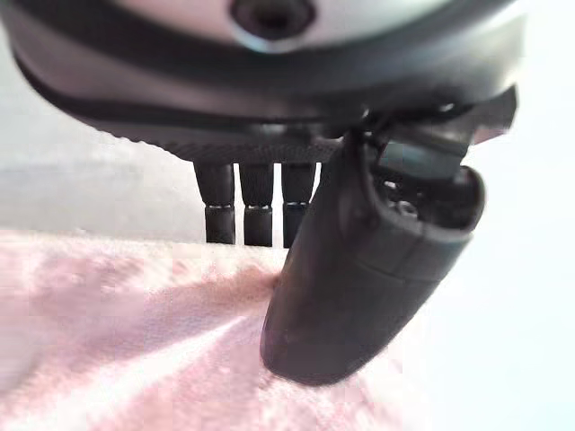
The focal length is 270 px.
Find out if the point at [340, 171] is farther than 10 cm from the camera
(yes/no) no
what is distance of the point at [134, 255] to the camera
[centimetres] roughly 12.5 cm
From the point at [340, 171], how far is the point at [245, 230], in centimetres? roughly 10.2 cm
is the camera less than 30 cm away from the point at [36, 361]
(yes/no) yes
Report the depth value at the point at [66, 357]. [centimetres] roughly 11.9 cm
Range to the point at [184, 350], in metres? roughly 0.123 m
